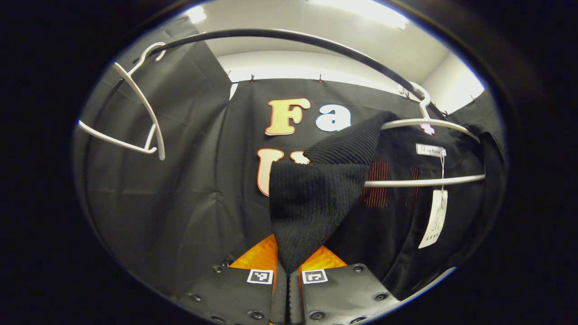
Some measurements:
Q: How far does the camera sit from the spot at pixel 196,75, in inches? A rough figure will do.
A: The depth is 22 in.
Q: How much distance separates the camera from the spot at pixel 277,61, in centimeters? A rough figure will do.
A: The depth is 117 cm.
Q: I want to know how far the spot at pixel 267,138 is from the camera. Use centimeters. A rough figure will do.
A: It's 92 cm away.
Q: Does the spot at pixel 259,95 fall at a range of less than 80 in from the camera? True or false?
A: true
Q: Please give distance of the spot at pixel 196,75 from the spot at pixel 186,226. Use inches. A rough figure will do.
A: Roughly 40 in in a straight line.
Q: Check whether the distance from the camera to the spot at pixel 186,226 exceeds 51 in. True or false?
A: false
